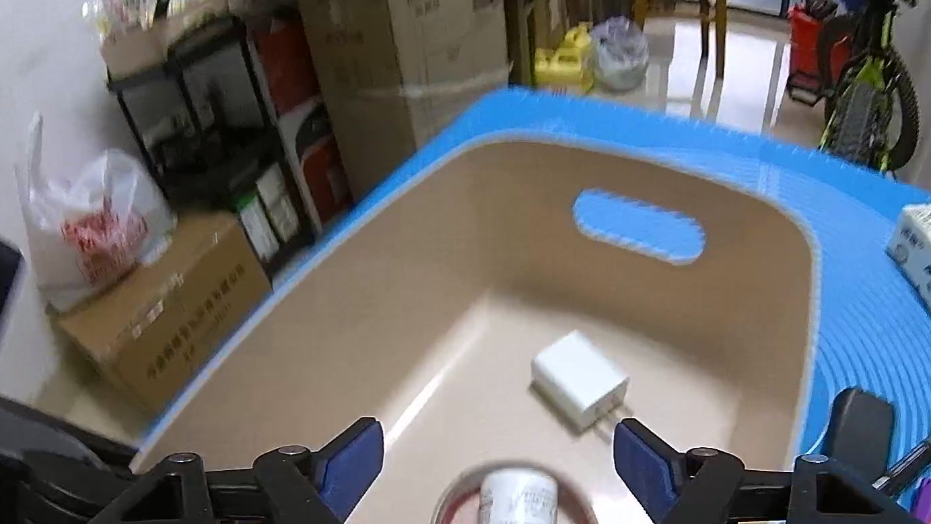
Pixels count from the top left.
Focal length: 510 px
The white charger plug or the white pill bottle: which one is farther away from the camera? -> the white charger plug
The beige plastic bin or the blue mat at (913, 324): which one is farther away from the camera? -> the blue mat
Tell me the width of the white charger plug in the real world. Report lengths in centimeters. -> 5.3 centimetres
